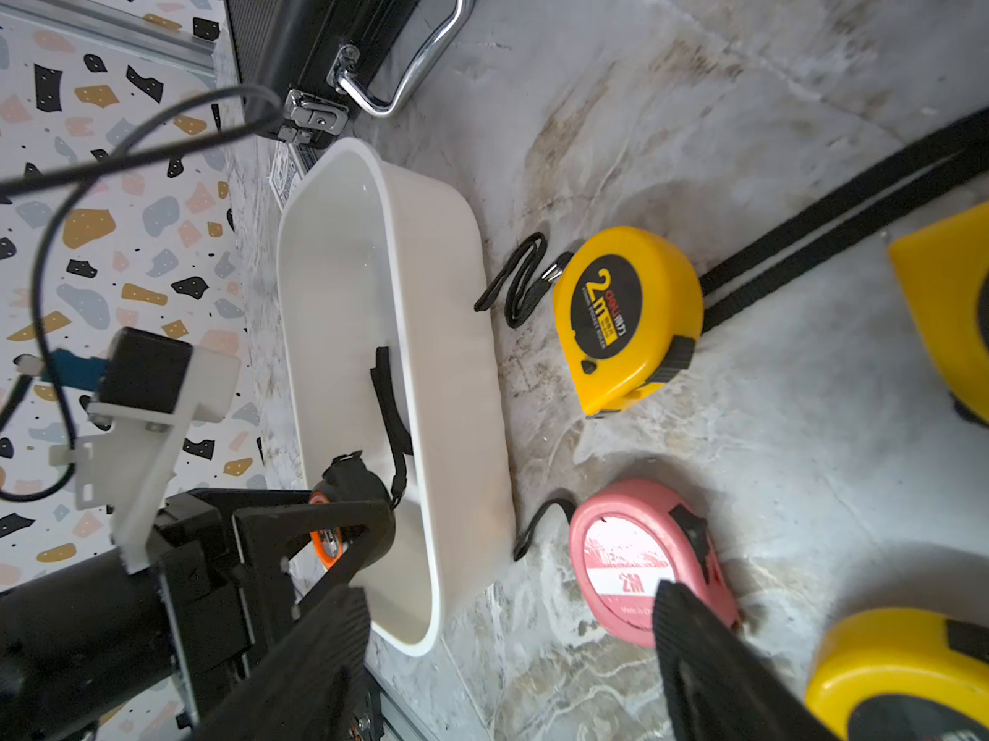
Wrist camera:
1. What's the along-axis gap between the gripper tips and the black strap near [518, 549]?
10.3 centimetres
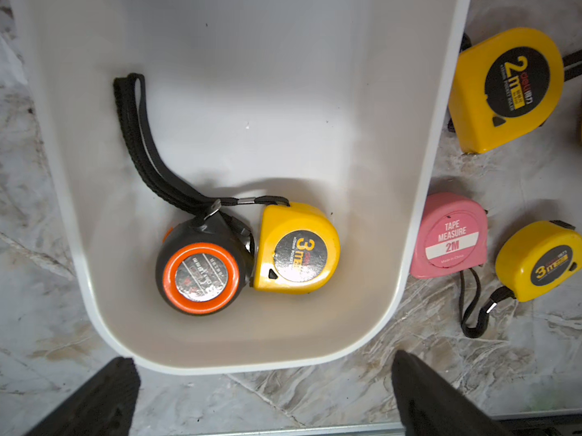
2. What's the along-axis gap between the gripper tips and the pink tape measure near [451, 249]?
10.8 centimetres
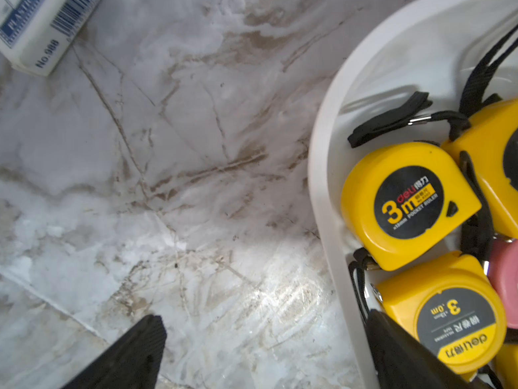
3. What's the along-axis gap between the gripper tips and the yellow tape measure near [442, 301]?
1.8 centimetres
